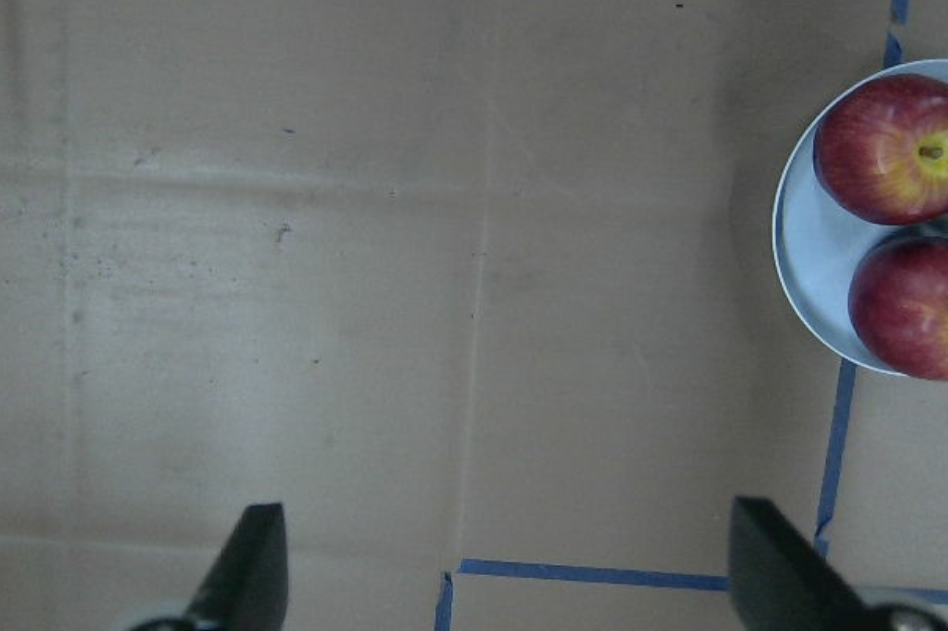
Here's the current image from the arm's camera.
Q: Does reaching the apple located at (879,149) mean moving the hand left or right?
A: right
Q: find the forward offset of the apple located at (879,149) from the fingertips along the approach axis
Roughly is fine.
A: 0.22 meters
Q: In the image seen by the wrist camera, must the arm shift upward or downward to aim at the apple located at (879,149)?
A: up
